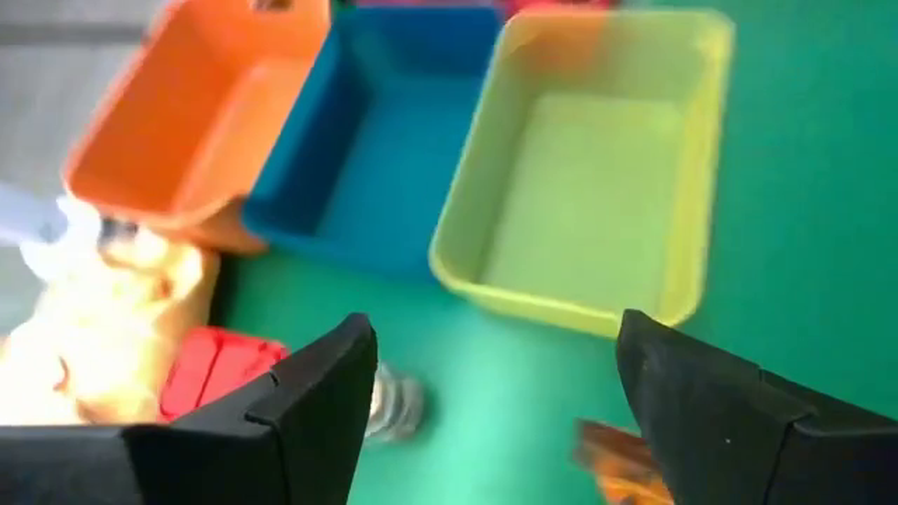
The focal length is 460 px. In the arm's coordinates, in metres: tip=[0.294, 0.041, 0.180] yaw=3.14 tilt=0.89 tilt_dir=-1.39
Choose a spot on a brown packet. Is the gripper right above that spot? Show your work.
Brown packet: pixel (611, 456)
Spot straight below the gripper: (542, 442)
Error right in the picture ≈ 0.027 m
Error up in the picture ≈ -0.021 m
Picture right, in the arm's axes = (cos(yaw), sin(yaw)) = (cos(3.14), sin(3.14)) = (-1.000, 0.002)
Picture up, in the arm's axes = (-sin(yaw), cos(yaw)) = (-0.002, -1.000)
Move = error right × picture right + error up × picture up = 0.027 × (-1.000, 0.002) + (-0.021) × (-0.002, -1.000) = (-0.027, 0.021) m
Target = tip + move = (0.294, 0.041) + (-0.027, 0.021) = (0.267, 0.062) m
Length of the move = √((-0.027)² + 0.021²) = 0.034 m
Lined up (within 0.02 m)? 0.034 ≥ 0.02, so no
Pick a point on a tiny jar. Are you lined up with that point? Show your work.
Tiny jar: pixel (389, 401)
Spot straight below the gripper: (542, 442)
Error right in the picture ≈ -0.080 m
Error up in the picture ≈ 0.019 m
Picture right, in the arm's axes = (cos(yaw), sin(yaw)) = (cos(3.14), sin(3.14)) = (-1.000, 0.002)
Picture up, in the arm's axes = (-sin(yaw), cos(yaw)) = (-0.002, -1.000)
Move = error right × picture right + error up × picture up = -0.080 × (-1.000, 0.002) + 0.019 × (-0.002, -1.000) = (0.080, -0.019) m
Target = tip + move = (0.294, 0.041) + (0.080, -0.019) = (0.374, 0.022) m
Length of the move = √(0.080² + (-0.019)²) = 0.082 m
Lined up (within 0.02 m)? 0.082 ≥ 0.02, so no
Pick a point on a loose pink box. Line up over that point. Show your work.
Loose pink box: pixel (211, 372)
Spot straight below the gripper: (542, 442)
Error right in the picture ≈ -0.159 m
Error up in the picture ≈ 0.027 m
Picture right, in the arm's axes = (cos(yaw), sin(yaw)) = (cos(3.14), sin(3.14)) = (-1.000, 0.002)
Picture up, in the arm's axes = (-sin(yaw), cos(yaw)) = (-0.002, -1.000)
Move = error right × picture right + error up × picture up = -0.159 × (-1.000, 0.002) + 0.027 × (-0.002, -1.000) = (0.159, -0.027) m
Target = tip + move = (0.294, 0.041) + (0.159, -0.027) = (0.453, 0.014) m
Length of the move = √(0.159² + (-0.027)²) = 0.161 m
Lined up already (within 0.02 m)? 0.161 ≥ 0.02, so no
